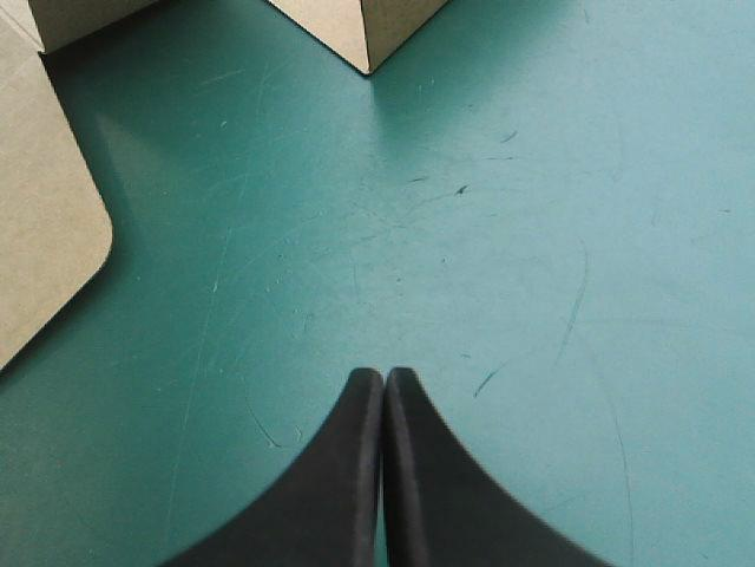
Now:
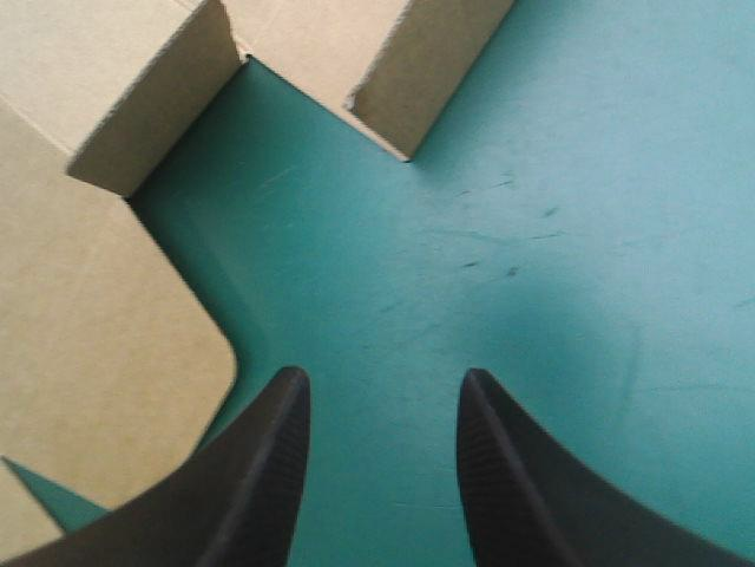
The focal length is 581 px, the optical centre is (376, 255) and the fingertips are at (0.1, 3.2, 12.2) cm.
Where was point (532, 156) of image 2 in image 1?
[497, 85]
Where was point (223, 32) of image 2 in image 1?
out of view
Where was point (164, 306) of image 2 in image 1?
[44, 172]
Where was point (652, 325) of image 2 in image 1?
[605, 253]
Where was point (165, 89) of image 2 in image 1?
out of view
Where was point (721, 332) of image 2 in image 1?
[676, 266]
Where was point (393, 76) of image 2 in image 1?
out of view
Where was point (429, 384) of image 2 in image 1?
[346, 301]
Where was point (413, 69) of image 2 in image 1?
out of view
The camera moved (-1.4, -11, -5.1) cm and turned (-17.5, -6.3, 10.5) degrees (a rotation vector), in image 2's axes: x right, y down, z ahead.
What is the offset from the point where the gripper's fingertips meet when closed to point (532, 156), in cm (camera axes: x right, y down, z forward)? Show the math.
Same point in image 1: (497, 85)
Lens distortion: small
With the camera's turn undone = (497, 85) rotated by (17.5, 6.3, -10.5) degrees = (533, -174)
Parallax in y = -174 - 156 = -330 px
Pixels from centre = -174 - 255 = -429 px
Depth = (focal length × move down - pixels from centre × move ahead) / parallax = (581 × (-11) - (-429) × (-5.1)) / (-330) = (-6391 - 2187.9) / (-330) = -8578.9 / (-330) = 26.0 cm
Right of the camera = (x - centre x) × depth / focal length = (532 - 376) × 26.0 / 581 = 7.0 cm
Down from the camera = (y - centre y) × depth / focal length = (156 - 255) × 26.0 / 581 = -4.4 cm
Offset = (right, down, depth) - fingertips = (7.0, -4.4, 26.0) - (0.1, 3.2, 12.2) = (6.9, -7.6, 13.8) cm
Is that point where the fingertips would close? no
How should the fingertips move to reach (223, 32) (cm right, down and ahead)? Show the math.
Same point in image 1: out of view, so can't triangulate
Depth by eye ≈ 26.2 cm
Right of the camera = (x - centre x) × depth / focal length = (223 - 376) × 26.2 / 581 = -6.9 cm
Down from the camera = (y - centre y) × depth / focal length = (32 - 255) × 26.2 / 581 = -10.1 cm
Offset = (right, down, depth) - fingertips = (-6.9, -10.1, 26.2) - (0.1, 3.2, 12.2) = (-7.0, -13.3, 14.0) cm
Is that point where the fingertips would close? no
